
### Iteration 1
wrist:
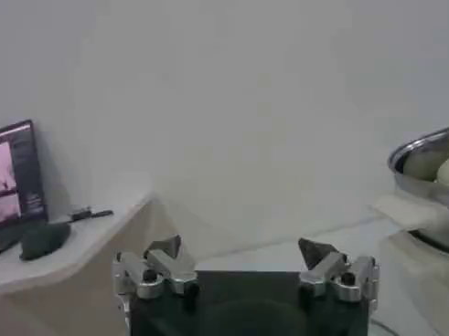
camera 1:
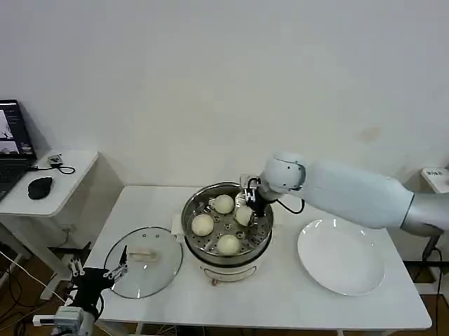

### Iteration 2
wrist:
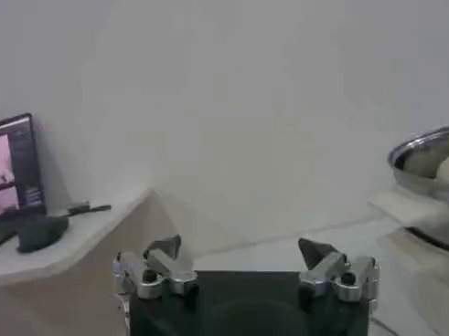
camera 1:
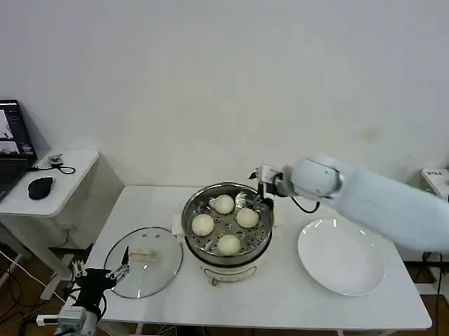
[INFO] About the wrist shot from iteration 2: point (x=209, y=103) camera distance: 681 mm
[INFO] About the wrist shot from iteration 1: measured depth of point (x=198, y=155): 712 mm
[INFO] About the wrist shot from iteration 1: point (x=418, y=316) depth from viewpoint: 413 mm
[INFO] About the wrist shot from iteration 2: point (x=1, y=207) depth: 726 mm
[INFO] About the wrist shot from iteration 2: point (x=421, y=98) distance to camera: 617 mm
